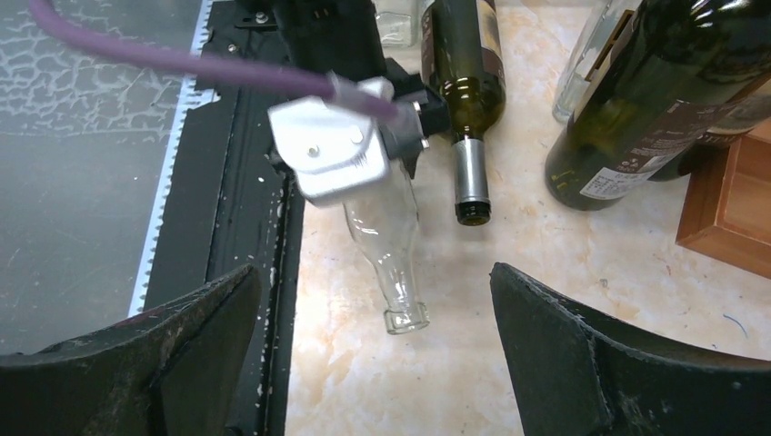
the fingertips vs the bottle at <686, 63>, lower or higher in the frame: lower
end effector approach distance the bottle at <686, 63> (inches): 4.1
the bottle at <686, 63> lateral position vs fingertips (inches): 6.1 to the right
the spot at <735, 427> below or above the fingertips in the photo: below
